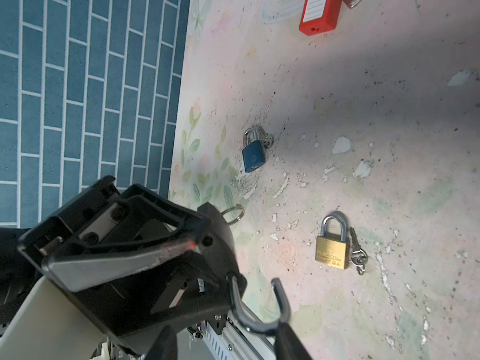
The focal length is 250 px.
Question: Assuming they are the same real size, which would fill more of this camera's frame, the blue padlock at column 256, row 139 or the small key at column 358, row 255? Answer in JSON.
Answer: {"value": "the small key"}

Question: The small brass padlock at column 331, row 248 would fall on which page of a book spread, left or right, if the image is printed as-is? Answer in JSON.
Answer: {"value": "right"}

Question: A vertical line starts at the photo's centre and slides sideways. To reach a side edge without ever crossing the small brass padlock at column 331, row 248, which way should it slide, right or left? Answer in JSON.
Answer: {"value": "left"}

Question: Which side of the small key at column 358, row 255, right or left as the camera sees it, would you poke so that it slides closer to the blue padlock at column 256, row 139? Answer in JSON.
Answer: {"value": "right"}

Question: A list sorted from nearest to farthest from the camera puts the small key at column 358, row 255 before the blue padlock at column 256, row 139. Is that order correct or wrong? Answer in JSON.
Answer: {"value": "correct"}

